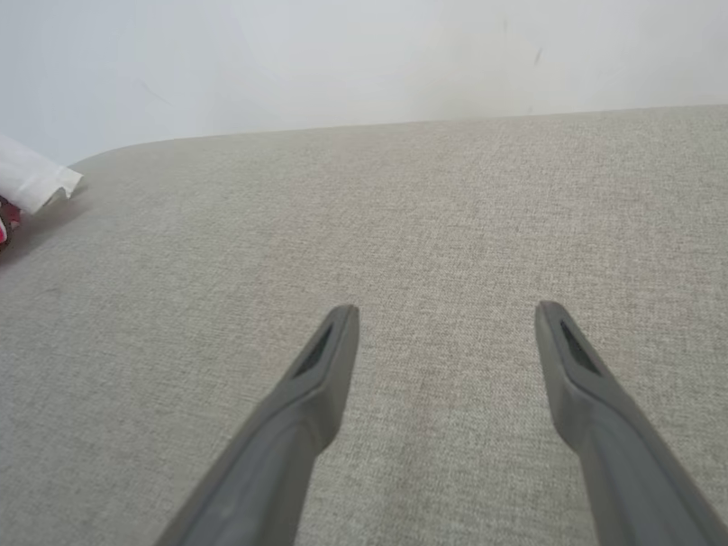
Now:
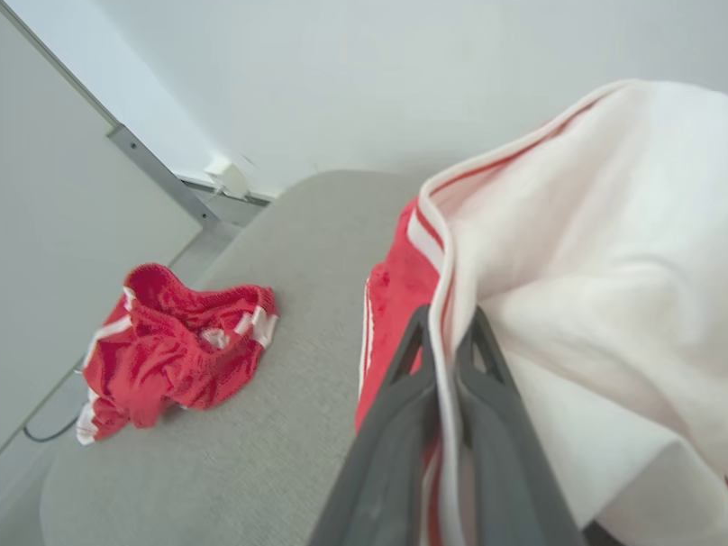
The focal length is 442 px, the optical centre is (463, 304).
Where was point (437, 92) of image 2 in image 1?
[217, 61]
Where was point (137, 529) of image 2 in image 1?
out of view
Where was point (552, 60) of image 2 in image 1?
[316, 12]
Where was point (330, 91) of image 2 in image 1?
[106, 78]
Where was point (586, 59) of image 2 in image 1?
[343, 7]
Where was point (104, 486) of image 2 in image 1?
out of view
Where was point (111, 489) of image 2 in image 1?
out of view
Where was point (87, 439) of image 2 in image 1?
out of view
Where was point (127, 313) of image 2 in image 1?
out of view
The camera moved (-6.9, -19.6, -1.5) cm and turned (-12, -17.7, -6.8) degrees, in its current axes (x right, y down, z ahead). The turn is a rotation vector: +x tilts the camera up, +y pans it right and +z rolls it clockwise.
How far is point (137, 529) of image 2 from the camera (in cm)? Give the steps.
Same point in image 1: out of view, so can't triangulate
Depth by eye ≈ 35.4 cm
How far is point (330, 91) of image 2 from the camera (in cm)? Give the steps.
Same point in image 1: (106, 78)
Lens distortion: too large to triangulate
Depth by eye ≈ 70.3 cm
